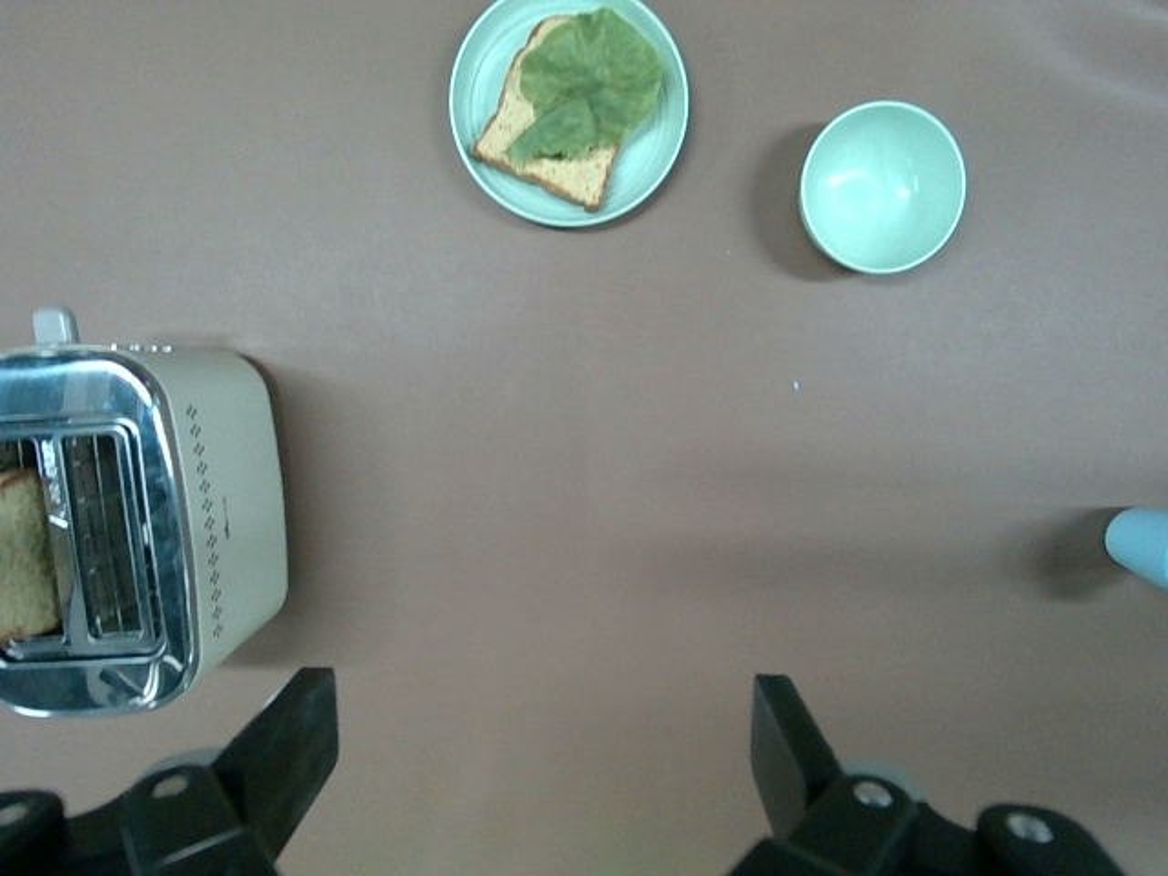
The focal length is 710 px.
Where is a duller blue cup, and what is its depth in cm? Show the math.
Location: (1137, 530)
Endpoints: (1136, 508), (1136, 573)
Span in pixels = 573 - 508 = 65 px
True span ≈ 6.0 cm
Depth = focal length * true span / span in pixels = 710 * 6.0 / 65 = 65.5 cm
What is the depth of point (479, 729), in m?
0.67
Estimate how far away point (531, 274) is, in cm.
62.1
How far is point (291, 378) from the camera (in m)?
0.63
